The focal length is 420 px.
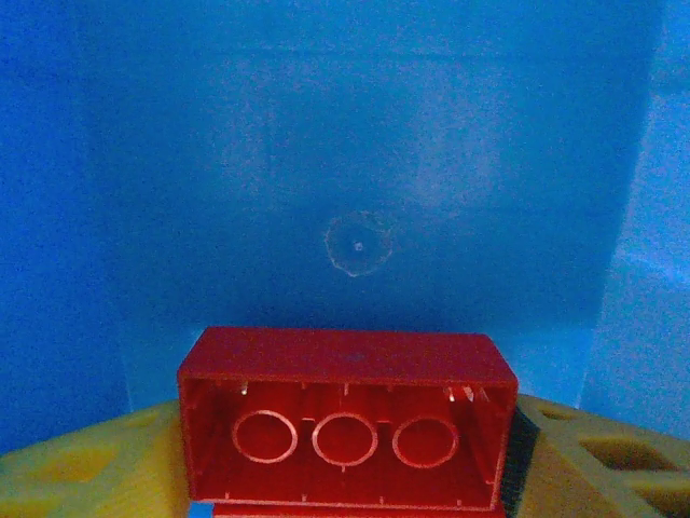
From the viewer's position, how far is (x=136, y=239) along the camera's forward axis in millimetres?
102

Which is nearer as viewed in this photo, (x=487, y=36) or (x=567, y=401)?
(x=487, y=36)

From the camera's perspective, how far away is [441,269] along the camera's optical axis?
0.341ft

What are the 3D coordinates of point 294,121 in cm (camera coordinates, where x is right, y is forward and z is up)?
(-1.0, 9.4, 3.1)

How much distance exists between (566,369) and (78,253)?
0.410 ft

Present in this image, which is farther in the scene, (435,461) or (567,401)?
(567,401)

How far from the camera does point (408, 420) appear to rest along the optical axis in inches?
3.09

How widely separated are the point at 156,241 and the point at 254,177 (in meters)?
0.029

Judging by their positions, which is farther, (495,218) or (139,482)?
(495,218)

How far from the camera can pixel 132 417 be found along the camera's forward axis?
8.0 cm

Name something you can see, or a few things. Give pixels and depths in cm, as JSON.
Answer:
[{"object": "blue floor", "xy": [356, 162], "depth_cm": 9.7}, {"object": "red brick", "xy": [345, 422], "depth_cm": 8.5}]

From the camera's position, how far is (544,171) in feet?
0.316

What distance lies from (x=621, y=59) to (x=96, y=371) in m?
0.139

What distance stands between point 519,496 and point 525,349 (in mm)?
40

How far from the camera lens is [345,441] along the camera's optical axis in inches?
3.30

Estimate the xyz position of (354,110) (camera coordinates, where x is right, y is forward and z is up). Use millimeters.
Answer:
(3, 93, 33)

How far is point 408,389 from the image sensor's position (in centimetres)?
8.2

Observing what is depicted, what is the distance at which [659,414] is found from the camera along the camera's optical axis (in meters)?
0.091
